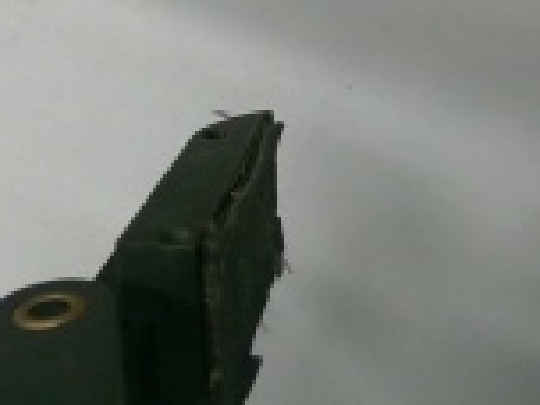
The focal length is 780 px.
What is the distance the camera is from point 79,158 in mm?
136

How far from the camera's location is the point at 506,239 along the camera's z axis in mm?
117

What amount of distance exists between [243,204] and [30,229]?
0.208 ft

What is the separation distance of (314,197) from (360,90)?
2.0 cm

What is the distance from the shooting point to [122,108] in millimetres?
138

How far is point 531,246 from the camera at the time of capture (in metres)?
0.116

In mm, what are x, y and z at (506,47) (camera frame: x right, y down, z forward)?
(40, -26, 126)

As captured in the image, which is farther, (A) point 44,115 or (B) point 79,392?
(A) point 44,115

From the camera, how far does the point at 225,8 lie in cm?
14.0

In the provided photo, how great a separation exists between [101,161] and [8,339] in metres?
0.069

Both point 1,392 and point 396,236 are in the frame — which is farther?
point 396,236

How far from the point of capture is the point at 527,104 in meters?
0.122

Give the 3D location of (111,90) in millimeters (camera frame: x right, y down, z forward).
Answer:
(-27, -20, 139)

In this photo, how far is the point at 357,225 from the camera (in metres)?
0.122

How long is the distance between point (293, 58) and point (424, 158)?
0.097 ft

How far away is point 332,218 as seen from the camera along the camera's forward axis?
0.124m

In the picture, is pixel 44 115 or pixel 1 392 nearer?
pixel 1 392

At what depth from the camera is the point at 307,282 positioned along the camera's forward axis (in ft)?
0.398

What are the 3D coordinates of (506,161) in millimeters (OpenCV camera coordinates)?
(38, -6, 120)

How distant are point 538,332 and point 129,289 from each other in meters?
0.065

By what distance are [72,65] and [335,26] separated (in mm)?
47
